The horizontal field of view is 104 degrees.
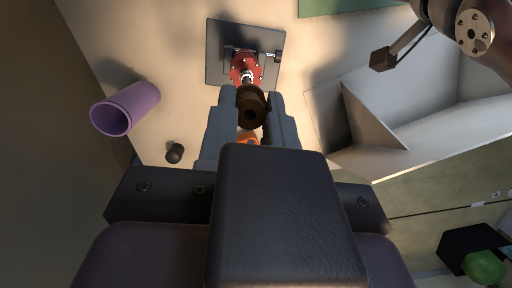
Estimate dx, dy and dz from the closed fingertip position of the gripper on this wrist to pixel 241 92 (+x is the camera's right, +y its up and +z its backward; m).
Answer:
(-0.007, 0.011, -0.008)

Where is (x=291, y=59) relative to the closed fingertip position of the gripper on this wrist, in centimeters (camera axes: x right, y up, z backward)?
(7.8, 14.4, -26.0)

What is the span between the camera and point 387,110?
1.591ft

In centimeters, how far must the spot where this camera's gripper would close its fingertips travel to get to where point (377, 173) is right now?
20.6

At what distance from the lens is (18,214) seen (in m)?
0.479

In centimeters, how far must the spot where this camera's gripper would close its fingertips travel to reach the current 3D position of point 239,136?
32.4

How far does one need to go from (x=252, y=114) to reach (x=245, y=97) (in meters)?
0.018

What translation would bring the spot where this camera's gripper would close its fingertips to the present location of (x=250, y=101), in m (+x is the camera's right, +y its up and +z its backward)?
(0.001, -0.002, 0.016)

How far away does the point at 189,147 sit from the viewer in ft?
1.644

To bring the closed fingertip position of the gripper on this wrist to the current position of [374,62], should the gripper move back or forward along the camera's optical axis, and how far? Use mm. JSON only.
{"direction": "forward", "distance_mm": 105}

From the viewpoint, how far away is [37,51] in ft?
1.926

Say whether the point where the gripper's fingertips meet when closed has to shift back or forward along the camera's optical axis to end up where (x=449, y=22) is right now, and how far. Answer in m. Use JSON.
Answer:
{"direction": "forward", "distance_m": 0.024}

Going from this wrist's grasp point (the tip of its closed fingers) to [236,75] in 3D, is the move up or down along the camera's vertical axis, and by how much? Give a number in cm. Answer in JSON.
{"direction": "up", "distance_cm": 5.8}

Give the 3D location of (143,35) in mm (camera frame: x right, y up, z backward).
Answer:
(-211, 203, -376)

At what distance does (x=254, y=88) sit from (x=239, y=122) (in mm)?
34

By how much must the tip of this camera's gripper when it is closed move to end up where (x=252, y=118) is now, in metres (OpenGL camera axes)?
(0.002, -0.012, 0.006)

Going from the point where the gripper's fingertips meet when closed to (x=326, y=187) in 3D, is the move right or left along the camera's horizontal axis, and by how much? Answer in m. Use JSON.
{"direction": "right", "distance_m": 0.023}

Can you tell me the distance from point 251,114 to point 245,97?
0.018 metres

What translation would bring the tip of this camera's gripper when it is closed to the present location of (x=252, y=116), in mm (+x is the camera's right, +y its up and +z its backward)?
(2, -10, 3)

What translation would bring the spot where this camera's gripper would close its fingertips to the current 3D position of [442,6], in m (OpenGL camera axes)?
(0.166, 0.088, -0.018)
